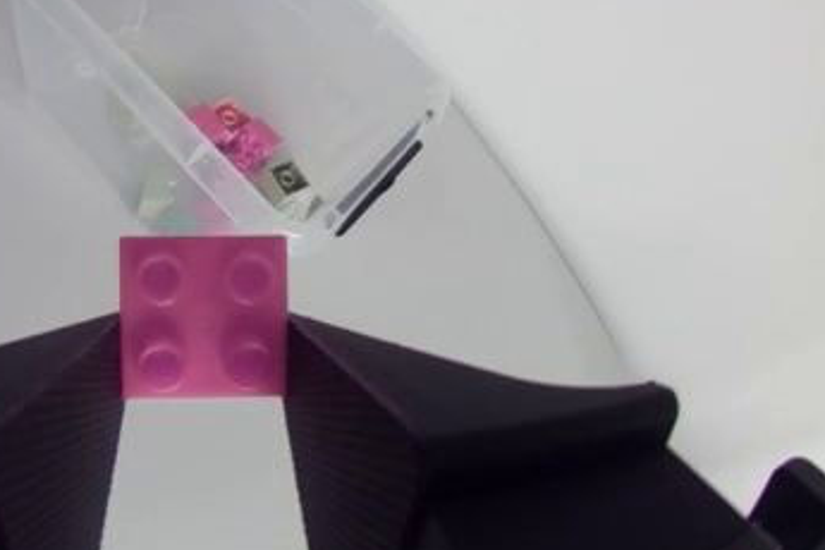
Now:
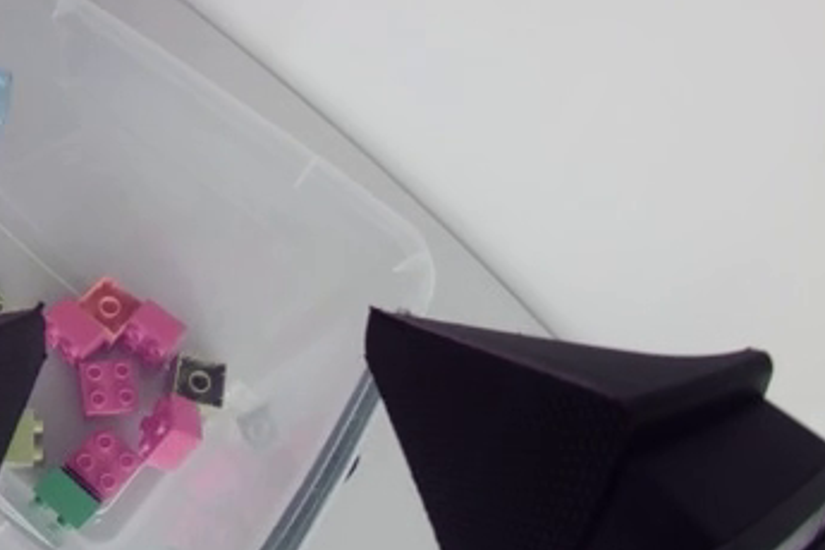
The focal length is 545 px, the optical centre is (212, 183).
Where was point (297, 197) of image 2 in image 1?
[371, 42]
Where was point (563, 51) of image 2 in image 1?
[575, 5]
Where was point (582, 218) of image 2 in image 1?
[579, 138]
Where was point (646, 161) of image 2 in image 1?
[632, 99]
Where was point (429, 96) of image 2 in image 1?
[473, 25]
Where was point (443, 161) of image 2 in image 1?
[479, 77]
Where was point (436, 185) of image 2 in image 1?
[471, 96]
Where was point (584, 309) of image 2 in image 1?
[576, 218]
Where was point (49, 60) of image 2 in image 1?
out of view
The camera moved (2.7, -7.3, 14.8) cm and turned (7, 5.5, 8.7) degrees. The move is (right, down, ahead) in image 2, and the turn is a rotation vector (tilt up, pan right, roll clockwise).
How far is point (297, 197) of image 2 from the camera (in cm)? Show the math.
In image 1: (371, 42)
Lens distortion: too large to triangulate
Depth by eye ~ 23.4 cm
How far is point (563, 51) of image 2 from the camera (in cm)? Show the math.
In image 1: (575, 5)
Lens distortion: too large to triangulate
Depth by eye ~ 34.7 cm
